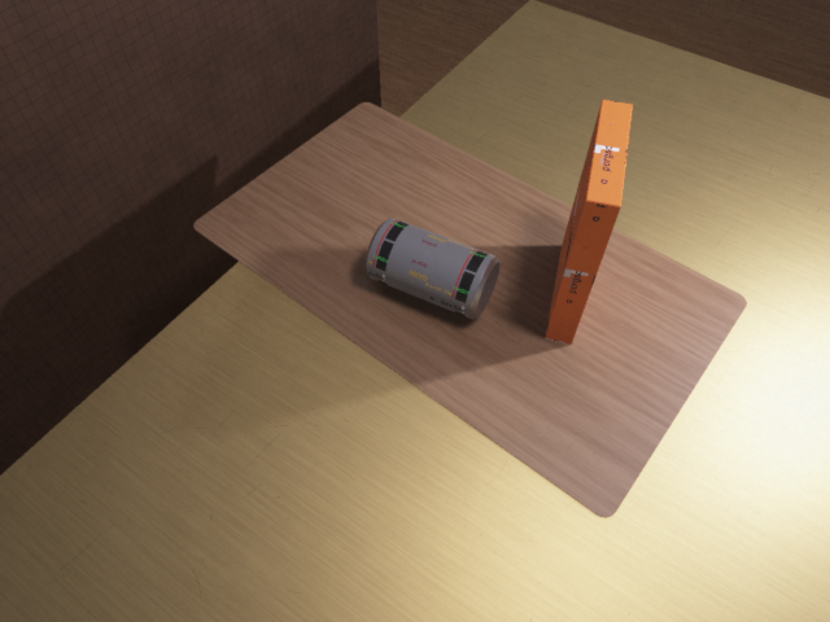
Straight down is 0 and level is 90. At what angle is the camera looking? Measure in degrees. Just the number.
36
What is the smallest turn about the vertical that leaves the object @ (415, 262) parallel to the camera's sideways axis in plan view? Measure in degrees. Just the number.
27
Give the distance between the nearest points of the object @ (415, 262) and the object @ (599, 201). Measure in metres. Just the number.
0.058
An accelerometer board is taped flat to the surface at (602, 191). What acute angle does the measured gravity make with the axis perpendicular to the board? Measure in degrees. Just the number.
0
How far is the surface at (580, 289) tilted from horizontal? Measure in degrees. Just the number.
90
